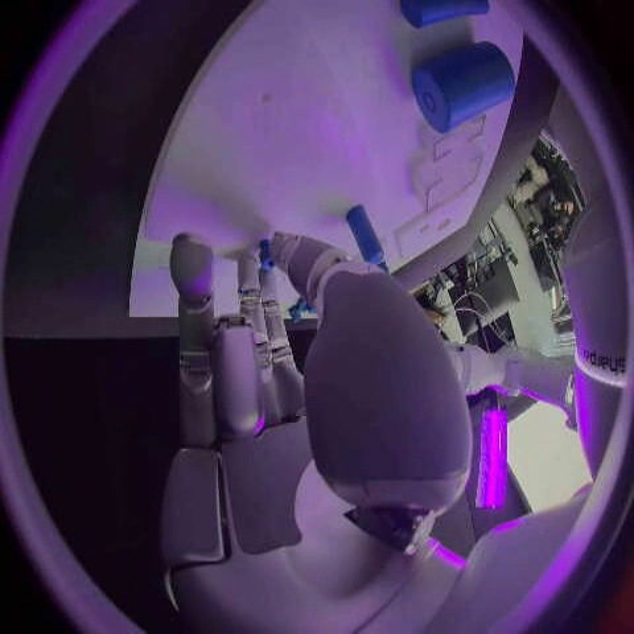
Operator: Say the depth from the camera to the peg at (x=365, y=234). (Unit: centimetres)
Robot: around 12.1 cm
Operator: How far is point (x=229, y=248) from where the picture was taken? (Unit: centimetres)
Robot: around 12.7 cm
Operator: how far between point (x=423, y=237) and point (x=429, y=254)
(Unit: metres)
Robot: around 0.156 m
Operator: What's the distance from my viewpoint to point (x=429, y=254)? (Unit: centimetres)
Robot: around 35.4 cm
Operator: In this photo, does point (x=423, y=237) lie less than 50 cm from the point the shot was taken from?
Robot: yes
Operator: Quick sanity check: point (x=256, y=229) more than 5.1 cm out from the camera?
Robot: yes
